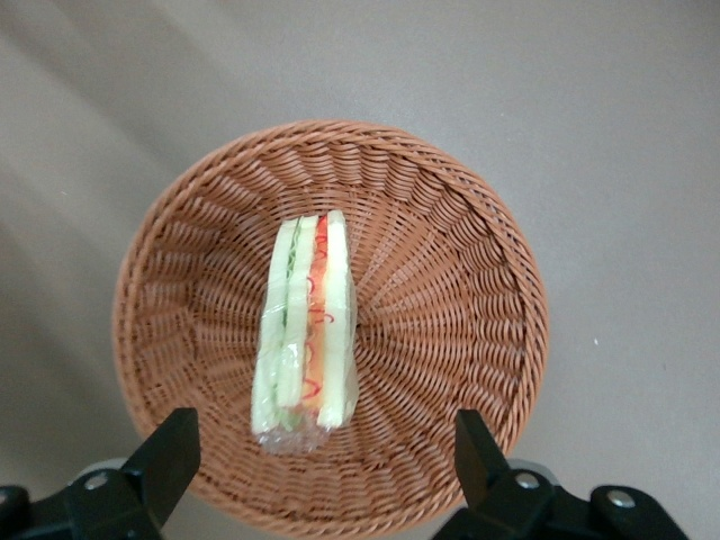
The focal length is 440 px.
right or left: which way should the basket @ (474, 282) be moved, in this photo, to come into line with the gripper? left
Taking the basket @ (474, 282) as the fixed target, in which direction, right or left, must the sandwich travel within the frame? right
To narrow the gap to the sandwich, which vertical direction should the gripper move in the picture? up
